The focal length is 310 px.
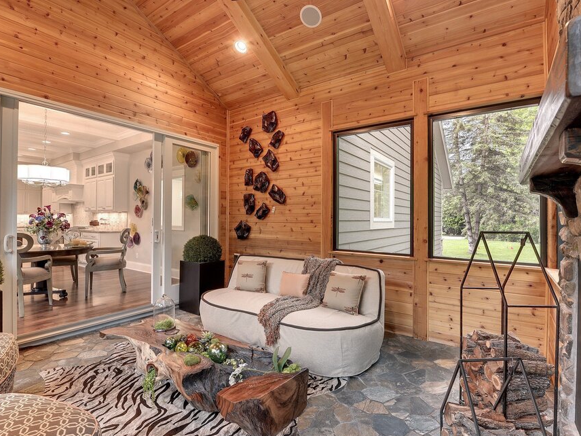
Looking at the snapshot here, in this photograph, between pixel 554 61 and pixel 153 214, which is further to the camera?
pixel 153 214

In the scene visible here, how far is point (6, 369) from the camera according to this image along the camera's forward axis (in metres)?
1.82

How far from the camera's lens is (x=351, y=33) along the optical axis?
11.7ft

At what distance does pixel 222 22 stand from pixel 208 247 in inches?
117

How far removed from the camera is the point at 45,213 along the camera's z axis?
4.74 meters

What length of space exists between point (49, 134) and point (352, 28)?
6.34 metres

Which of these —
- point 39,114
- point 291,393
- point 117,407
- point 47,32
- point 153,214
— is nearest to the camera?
point 291,393

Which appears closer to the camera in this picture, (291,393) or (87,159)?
(291,393)

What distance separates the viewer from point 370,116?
12.6 feet

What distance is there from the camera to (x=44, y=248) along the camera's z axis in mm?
4440

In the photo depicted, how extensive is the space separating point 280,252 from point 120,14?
3727 mm

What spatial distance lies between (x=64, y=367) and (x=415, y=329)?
3436 mm

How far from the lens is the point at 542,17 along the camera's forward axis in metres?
2.87

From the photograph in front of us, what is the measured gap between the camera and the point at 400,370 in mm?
2706

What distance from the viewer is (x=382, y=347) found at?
3.23m

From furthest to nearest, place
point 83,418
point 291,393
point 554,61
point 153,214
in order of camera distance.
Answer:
1. point 153,214
2. point 291,393
3. point 83,418
4. point 554,61

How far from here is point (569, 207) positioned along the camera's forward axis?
1482 millimetres

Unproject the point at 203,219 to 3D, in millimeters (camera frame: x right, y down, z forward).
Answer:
(-1418, 28, 5061)

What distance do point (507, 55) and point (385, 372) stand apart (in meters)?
3.15

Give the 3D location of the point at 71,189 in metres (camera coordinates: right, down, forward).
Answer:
(-5.48, -0.70, 7.75)

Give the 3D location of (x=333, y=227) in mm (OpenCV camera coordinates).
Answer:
(572, 132, 4198)

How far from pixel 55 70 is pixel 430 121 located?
4.08 metres
